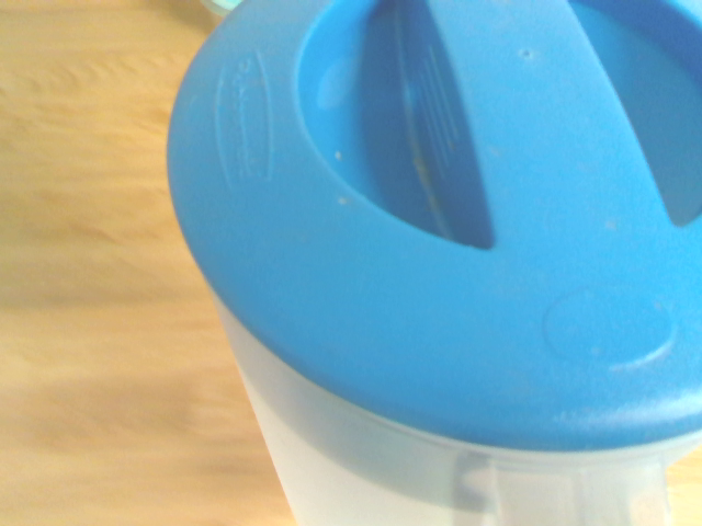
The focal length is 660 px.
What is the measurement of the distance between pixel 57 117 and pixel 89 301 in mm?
167

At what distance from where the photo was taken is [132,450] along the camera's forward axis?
423 millimetres

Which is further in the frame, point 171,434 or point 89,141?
point 89,141

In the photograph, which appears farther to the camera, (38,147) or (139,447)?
(38,147)

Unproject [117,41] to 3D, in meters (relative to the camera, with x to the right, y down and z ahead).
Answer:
(-0.201, -0.186, 0.575)

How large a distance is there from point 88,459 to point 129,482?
0.031 m

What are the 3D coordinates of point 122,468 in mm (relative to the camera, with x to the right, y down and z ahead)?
(-143, 132, 418)

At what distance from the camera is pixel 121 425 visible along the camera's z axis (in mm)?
429

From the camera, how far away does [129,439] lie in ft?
1.396

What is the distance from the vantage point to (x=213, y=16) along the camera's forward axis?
596mm

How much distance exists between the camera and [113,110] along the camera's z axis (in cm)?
54.2

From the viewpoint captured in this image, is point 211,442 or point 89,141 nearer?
point 211,442

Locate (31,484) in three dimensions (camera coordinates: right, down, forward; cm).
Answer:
(-19.7, 14.0, 41.1)

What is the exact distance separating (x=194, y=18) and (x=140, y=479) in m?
0.393

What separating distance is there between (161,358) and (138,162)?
6.45 inches

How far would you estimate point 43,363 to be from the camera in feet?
1.460

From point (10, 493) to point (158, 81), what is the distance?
33.0 centimetres

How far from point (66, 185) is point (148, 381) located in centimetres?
17.2

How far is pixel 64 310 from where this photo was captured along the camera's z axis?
0.463 metres

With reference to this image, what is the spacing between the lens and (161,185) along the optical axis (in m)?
0.514

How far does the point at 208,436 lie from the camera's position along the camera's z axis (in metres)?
0.429
